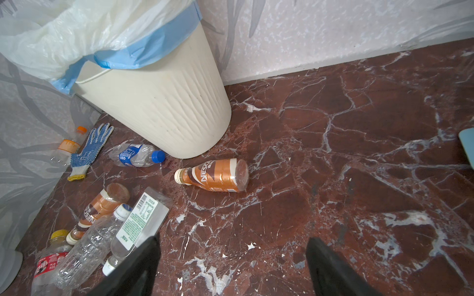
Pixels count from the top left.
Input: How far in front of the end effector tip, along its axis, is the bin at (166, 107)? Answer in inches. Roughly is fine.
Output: around 9 in
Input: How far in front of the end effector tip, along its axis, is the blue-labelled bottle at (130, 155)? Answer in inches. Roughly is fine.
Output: around 13 in
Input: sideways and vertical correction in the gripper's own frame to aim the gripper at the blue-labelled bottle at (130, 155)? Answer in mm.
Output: 258 mm left; 122 mm down
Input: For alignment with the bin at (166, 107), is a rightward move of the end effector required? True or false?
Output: false
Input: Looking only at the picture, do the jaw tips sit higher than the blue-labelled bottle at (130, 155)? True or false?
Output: false
